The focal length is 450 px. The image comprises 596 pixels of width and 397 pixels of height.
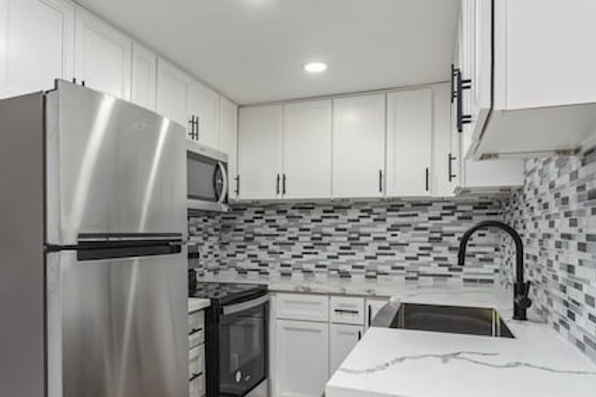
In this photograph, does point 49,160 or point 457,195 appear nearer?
point 49,160

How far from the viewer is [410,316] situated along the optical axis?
2.18 metres

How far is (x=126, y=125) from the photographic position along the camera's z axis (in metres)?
1.54

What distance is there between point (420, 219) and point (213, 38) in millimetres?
1939

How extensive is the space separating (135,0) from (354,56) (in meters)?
1.17

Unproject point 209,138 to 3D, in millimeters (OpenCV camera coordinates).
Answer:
(-586, -392, 2949)

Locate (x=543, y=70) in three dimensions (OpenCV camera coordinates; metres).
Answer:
(0.41, -0.21, 0.82)

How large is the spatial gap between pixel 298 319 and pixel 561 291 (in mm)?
1774

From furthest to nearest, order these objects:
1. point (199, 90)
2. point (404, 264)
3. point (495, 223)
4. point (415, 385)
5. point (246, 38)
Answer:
point (404, 264), point (199, 90), point (246, 38), point (495, 223), point (415, 385)

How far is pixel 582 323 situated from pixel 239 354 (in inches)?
71.3

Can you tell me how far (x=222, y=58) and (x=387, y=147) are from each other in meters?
1.26

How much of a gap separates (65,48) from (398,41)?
1535 mm

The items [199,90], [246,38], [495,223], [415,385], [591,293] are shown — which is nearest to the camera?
[415,385]

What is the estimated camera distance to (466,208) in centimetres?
327

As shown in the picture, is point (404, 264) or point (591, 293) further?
point (404, 264)

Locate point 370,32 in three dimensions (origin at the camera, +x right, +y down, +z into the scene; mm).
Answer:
(332, -771, 2226)

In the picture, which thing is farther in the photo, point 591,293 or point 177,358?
point 177,358

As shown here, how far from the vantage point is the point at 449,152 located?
2.99 metres

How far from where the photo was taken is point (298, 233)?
3556 millimetres

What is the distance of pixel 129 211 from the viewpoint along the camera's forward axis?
1.54m

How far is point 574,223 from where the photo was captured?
1.34 m

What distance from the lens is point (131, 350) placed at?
4.98ft

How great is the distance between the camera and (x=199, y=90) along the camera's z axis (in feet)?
9.22
